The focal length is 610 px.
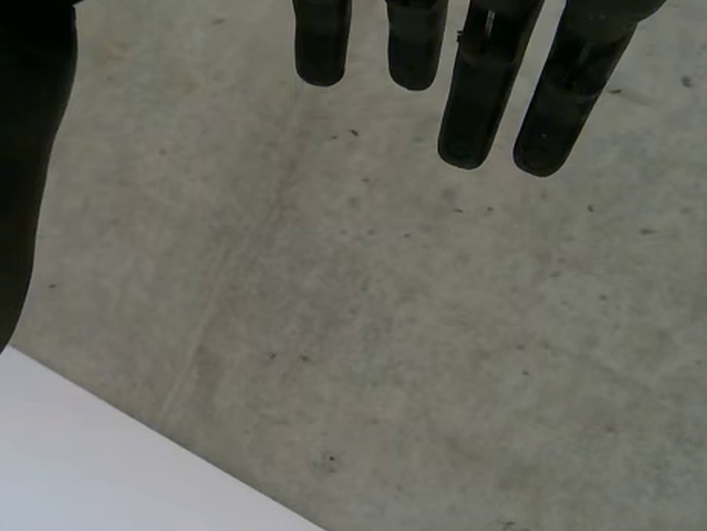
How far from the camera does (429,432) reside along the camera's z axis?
66.5cm

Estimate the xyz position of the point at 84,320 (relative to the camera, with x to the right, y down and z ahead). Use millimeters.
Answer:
(-345, 71, 744)

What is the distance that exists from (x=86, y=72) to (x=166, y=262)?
0.884 ft

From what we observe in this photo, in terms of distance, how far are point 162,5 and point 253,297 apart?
1.244ft

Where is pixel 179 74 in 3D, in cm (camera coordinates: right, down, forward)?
(-21.3, -23.4, 73.3)

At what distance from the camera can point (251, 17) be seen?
2.355 ft

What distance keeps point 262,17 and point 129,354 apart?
43.9 cm

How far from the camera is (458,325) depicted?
664 millimetres

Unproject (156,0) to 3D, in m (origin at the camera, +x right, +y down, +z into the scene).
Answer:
(-0.244, -0.328, 0.741)

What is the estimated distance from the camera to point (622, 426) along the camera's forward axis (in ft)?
2.07

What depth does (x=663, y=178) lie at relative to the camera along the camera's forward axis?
24.91 inches

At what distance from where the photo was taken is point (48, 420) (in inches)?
24.29

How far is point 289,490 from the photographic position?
2.259 ft

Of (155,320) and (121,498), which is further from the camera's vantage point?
(155,320)

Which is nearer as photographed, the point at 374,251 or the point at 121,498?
the point at 121,498

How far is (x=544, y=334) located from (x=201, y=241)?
1.321 feet

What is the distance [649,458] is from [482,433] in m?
0.16

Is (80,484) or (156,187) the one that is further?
(156,187)

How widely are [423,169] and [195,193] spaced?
27.2 cm

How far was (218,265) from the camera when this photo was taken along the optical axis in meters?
0.72

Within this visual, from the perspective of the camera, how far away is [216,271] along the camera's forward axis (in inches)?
28.19
